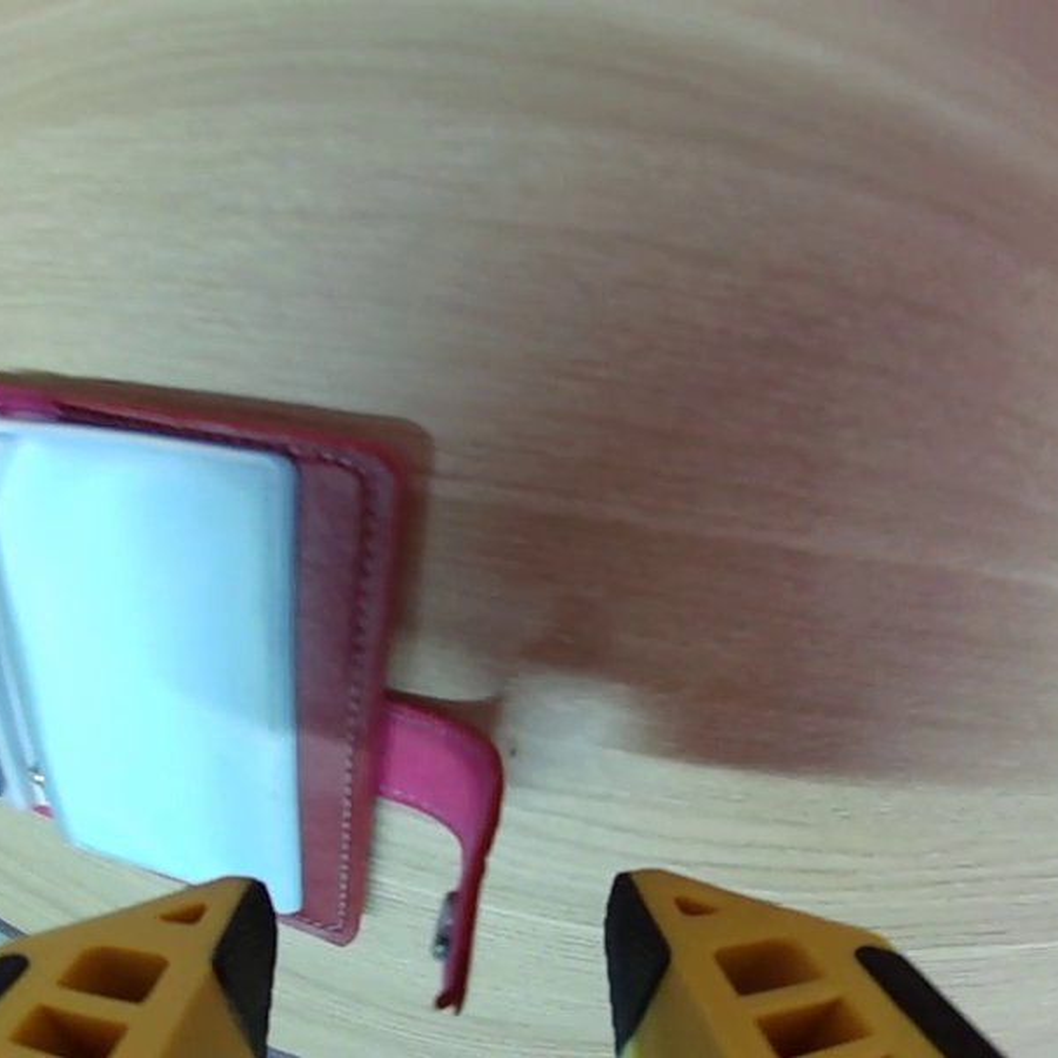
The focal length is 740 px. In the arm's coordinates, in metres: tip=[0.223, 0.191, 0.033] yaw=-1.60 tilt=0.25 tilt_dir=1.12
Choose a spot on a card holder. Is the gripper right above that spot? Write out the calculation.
Card holder: pixel (366, 743)
Going straight down, the gripper lands at: (484, 787)
Gap right in the image ≈ -0.019 m
Gap up in the image ≈ 0.007 m
Image right, in the arm's axes = (cos(yaw), sin(yaw)) = (cos(-1.60), sin(-1.60)) = (-0.029, -1.000)
Image up, in the arm's axes = (-sin(yaw), cos(yaw)) = (1.000, -0.029)
Move = gap right * image right + gap up * image up = -0.019 * (-0.029, -1.000) + 0.007 * (1.000, -0.029) = (0.008, 0.019) m
Goal = tip + move = (0.223, 0.191) + (0.008, 0.019) = (0.231, 0.210) m
Distance to move = sqrt(0.008^2 + 0.019^2) = 0.021 m
Lined up (within 0.02 m)? 0.021 >= 0.02, so no
